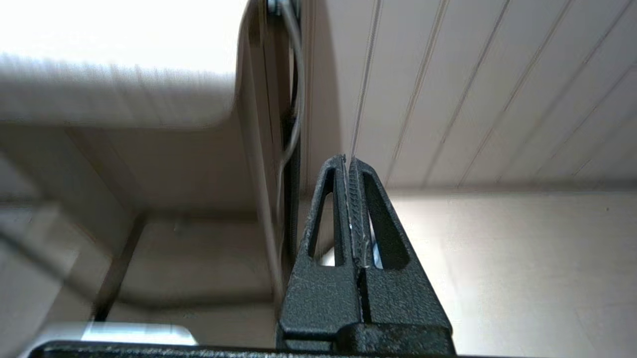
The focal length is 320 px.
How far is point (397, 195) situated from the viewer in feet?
3.016
